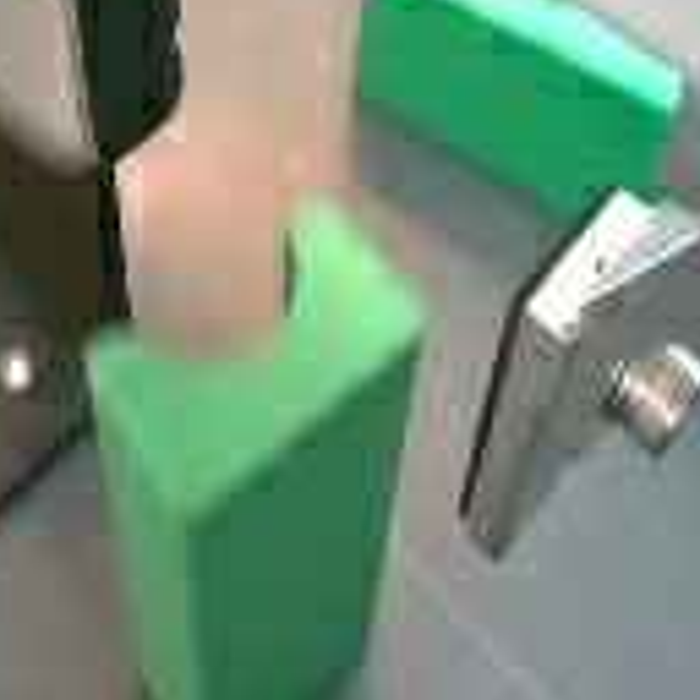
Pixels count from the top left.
the board near <582, 79> observed depth (centimeters) = 31.2
the spot at <516, 576> depth from viewpoint (centimeters) = 26.1
the spot at <336, 527> depth from viewpoint (centimeters) = 18.6
the spot at <664, 571> camera distance (centimeters) = 26.7
the spot at <226, 385> → the board near <582, 79> length (centimeters) = 20.0
the spot at <686, 270> distance to camera (centimeters) = 10.1
